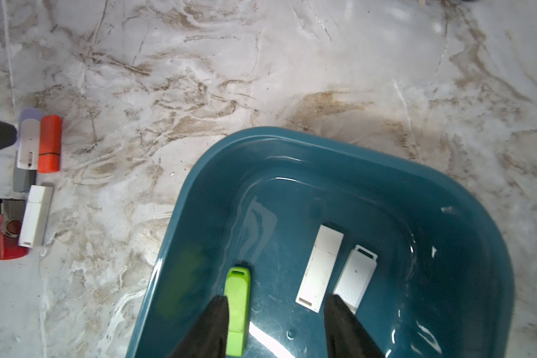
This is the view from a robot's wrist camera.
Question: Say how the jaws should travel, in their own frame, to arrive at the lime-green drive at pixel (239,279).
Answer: 3.0 centimetres left, 4.8 centimetres down, 5.5 centimetres forward.

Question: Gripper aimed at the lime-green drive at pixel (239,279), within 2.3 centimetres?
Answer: No.

